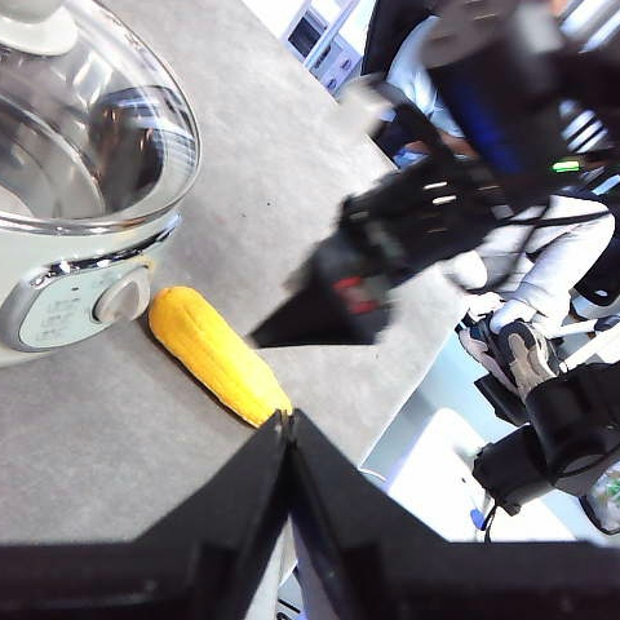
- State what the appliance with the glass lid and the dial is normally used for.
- Cooking or steaming food
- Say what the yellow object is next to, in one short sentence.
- The yellow corn cob is next to the electric cooker on the grey table.
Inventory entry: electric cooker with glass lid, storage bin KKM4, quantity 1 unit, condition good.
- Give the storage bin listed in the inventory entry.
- KKM4
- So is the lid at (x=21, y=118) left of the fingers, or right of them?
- Left
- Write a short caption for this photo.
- Robot grippers near a yellow corn cob beside an electric cooker
